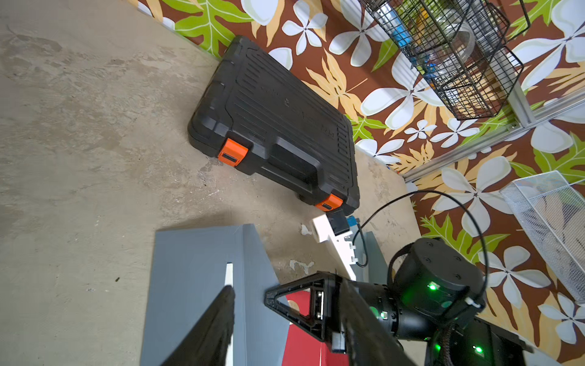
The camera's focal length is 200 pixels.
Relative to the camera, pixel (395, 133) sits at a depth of 71.3 cm.
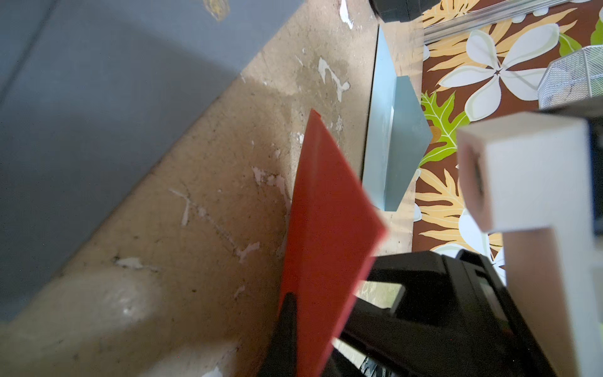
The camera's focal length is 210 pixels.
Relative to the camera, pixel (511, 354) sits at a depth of 7.6 cm.
